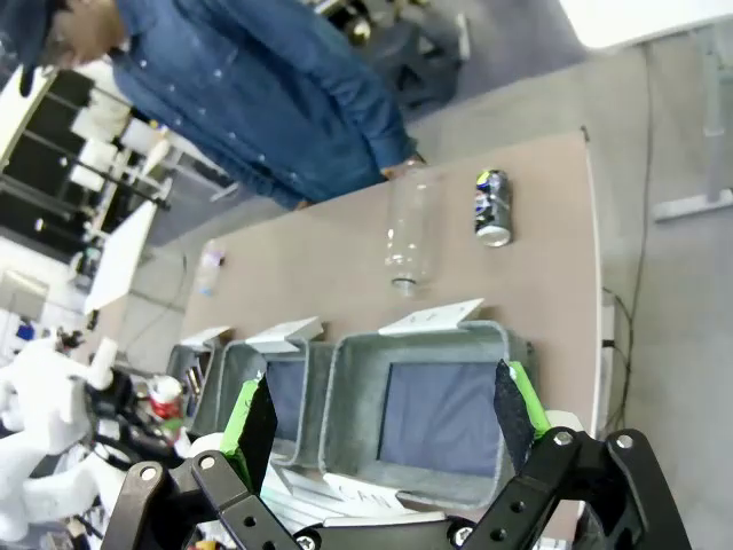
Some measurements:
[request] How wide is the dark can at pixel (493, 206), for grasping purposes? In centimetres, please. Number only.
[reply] 5.7
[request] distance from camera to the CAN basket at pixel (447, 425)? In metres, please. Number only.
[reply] 0.572
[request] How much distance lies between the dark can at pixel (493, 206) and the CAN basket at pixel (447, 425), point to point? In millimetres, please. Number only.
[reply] 330
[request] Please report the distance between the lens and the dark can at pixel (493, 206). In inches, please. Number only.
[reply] 23.7
